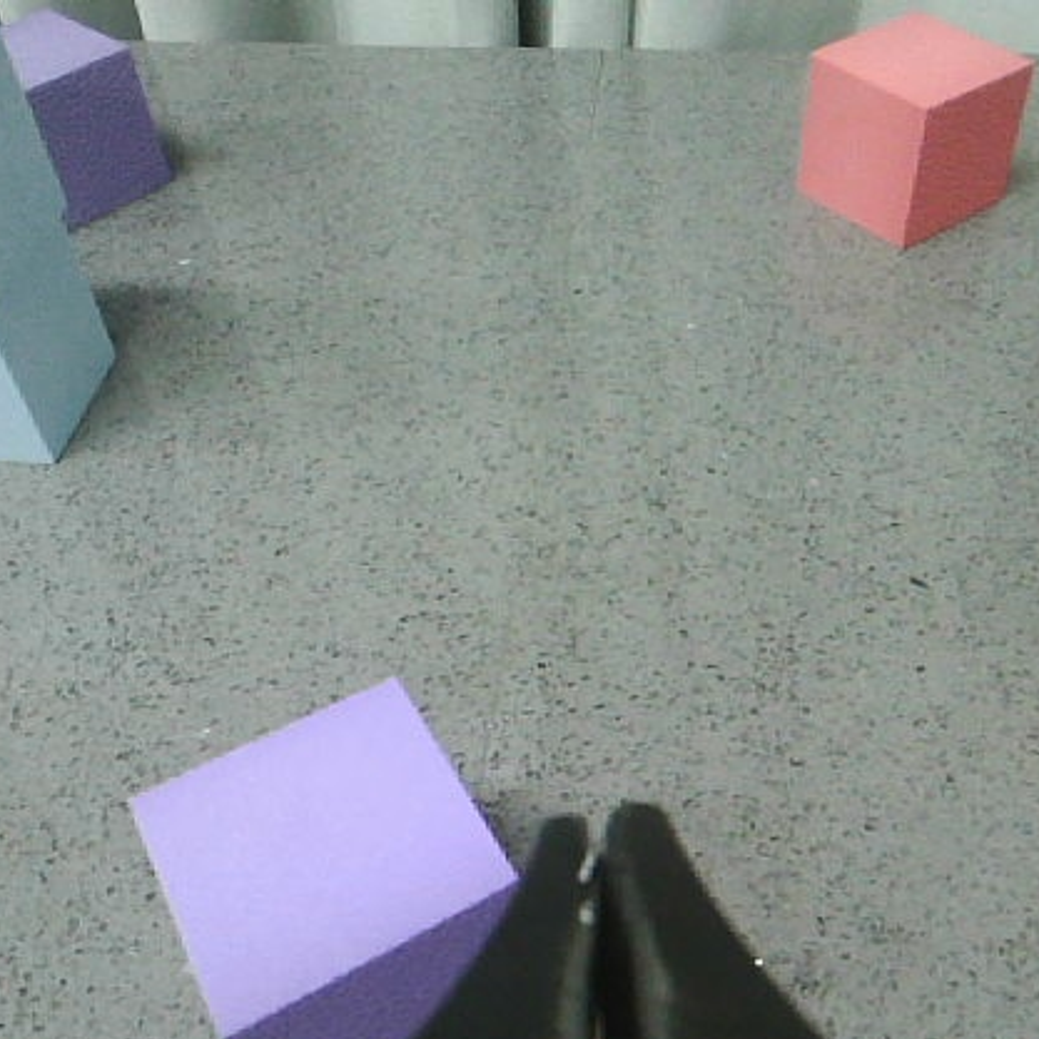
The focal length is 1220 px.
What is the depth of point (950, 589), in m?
0.370
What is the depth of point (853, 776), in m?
0.326
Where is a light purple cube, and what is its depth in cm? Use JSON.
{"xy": [335, 870], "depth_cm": 24.4}
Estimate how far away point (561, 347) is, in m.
0.455
